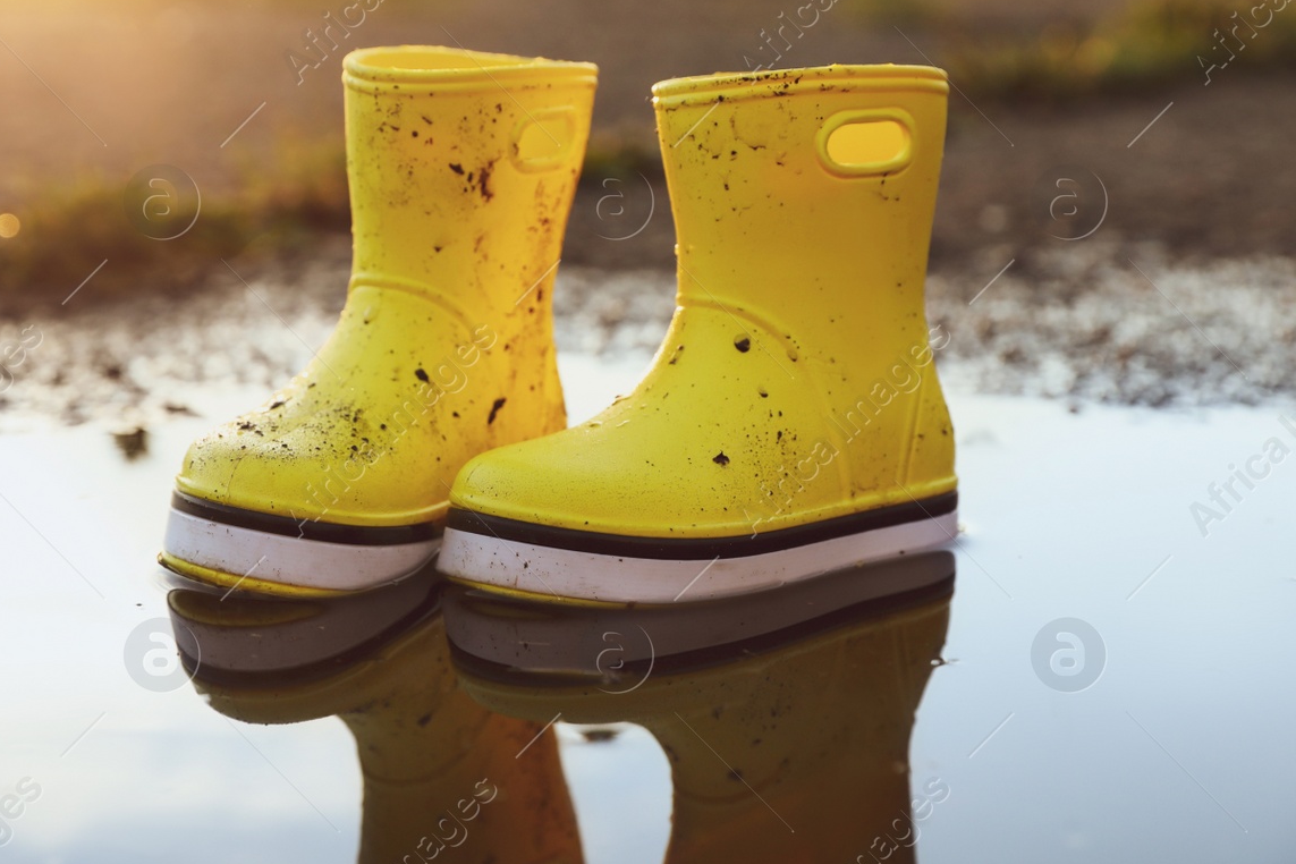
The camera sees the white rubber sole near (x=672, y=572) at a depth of 77.5 centimeters.
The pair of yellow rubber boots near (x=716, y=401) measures 26.3 centimeters across.
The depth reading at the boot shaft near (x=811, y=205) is 79.5 centimeters.
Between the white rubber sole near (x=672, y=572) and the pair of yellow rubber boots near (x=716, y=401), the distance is 6.2 centimeters.
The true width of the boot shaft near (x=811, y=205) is 9.6 centimeters.
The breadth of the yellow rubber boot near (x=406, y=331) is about 8.3 centimeters.
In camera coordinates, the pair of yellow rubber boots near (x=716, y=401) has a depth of 79.4 centimeters.
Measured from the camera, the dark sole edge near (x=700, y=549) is 77.4 centimeters away.
